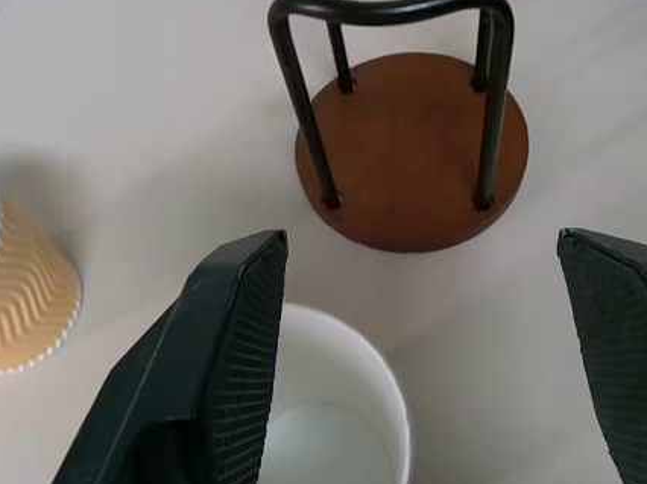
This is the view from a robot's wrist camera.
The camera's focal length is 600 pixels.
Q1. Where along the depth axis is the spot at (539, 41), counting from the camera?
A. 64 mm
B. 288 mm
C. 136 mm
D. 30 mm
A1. B. 288 mm

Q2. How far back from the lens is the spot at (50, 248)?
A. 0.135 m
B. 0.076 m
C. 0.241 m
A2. C. 0.241 m

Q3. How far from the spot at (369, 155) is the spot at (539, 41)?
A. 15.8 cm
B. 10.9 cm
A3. B. 10.9 cm

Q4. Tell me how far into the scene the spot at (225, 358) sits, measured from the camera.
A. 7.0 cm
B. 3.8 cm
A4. A. 7.0 cm

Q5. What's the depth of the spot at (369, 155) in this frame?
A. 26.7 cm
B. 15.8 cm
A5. A. 26.7 cm

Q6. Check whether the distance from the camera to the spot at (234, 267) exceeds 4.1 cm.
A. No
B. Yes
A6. B. Yes

